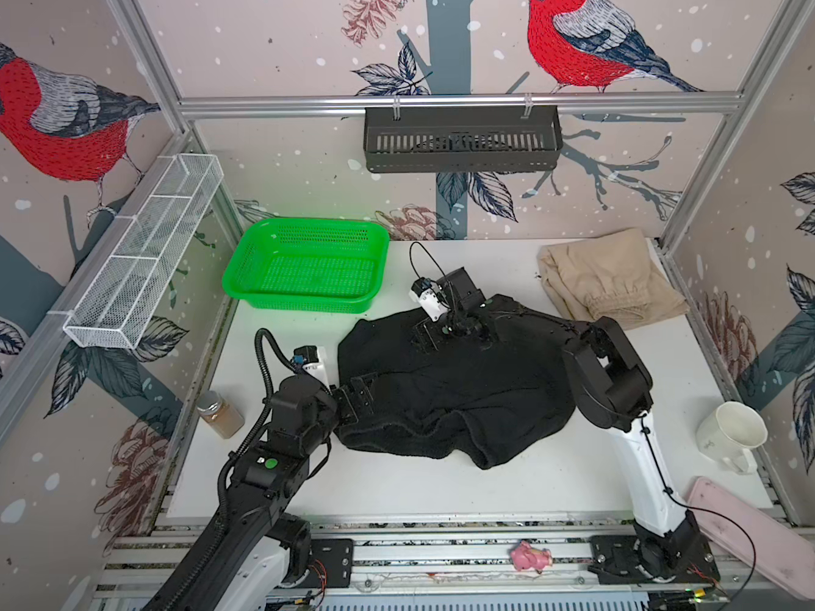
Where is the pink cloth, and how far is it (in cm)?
(780, 560), 71.3 cm
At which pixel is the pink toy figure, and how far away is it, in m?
(524, 557), 0.724 m
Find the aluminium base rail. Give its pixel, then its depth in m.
(520, 571), 0.738 m
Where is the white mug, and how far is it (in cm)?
(726, 435), 78.0 cm
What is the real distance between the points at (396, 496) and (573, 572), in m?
0.327
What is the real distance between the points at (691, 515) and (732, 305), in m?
0.535
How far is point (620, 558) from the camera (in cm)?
74.0
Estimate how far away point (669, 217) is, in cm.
120.5
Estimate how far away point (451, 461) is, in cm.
84.8
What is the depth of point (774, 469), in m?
0.889
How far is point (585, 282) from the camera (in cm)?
110.3
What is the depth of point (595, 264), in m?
1.128
